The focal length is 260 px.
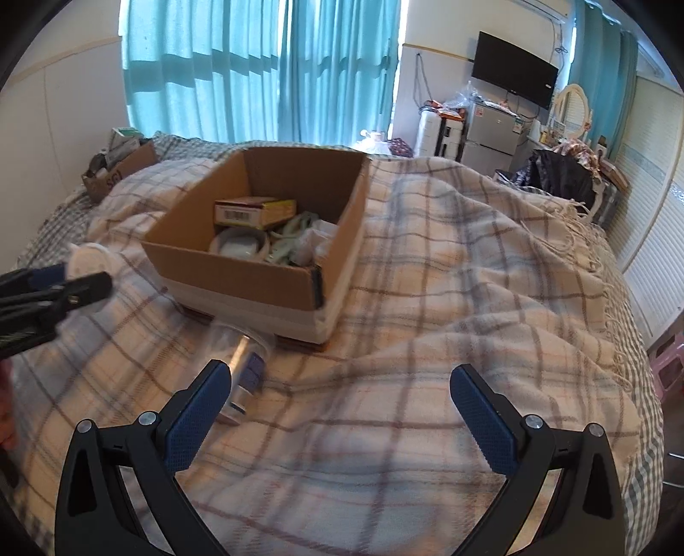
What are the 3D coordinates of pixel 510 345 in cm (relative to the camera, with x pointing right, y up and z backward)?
(13.0, -4.5, -17.0)

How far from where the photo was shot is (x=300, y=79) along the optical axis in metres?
1.698

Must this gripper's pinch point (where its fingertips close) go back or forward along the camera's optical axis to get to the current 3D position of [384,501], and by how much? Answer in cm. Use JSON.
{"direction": "back", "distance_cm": 3.1}

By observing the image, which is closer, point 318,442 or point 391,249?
point 318,442

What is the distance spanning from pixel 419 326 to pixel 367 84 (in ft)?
7.417

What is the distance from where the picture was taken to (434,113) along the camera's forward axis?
1.419 m

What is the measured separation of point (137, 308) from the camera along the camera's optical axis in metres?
0.223

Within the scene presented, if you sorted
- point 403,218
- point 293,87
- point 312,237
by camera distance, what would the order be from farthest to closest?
1. point 293,87
2. point 403,218
3. point 312,237

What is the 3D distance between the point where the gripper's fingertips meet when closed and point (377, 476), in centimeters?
6.9

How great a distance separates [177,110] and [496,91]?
84.97 inches

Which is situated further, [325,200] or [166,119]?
[166,119]

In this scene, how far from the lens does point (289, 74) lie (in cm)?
162.5

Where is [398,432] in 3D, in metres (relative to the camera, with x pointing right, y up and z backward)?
(0.036, -0.092, -0.147)

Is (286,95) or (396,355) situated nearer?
(396,355)

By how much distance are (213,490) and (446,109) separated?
2098mm

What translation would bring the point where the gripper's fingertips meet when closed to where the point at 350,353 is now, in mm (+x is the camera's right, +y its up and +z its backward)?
(7, -25, -114)

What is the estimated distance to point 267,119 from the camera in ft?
5.590

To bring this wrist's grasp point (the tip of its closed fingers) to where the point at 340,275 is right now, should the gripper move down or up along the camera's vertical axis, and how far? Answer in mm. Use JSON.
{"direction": "up", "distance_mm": 47}

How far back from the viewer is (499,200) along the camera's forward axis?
0.326 m

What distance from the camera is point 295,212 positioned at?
38.5 centimetres

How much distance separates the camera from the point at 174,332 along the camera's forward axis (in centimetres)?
23.9

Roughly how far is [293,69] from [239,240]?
2.192m

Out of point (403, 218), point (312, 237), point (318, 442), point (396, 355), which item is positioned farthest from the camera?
point (403, 218)

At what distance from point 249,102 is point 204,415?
6.222ft

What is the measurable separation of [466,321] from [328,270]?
0.137 metres

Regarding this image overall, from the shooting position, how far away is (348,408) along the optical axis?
176 millimetres

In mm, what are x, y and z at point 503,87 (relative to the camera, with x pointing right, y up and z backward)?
(1257, 1548, -1303)
